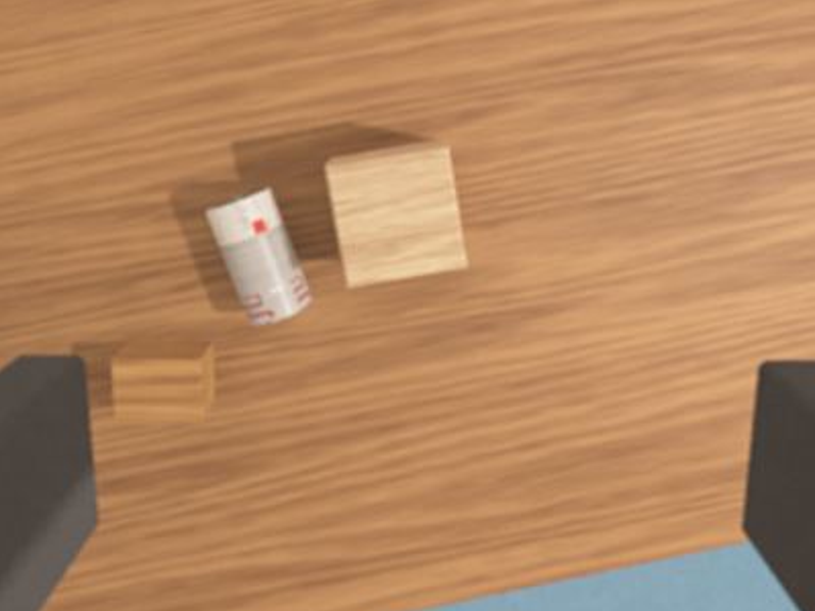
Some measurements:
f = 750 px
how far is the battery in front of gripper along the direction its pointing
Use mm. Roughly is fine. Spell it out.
two hundred fifty-three millimetres
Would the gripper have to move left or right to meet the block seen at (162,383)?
left
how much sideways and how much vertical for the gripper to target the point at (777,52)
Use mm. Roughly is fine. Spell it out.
right one hundred eighty-seven millimetres, up fifty-six millimetres
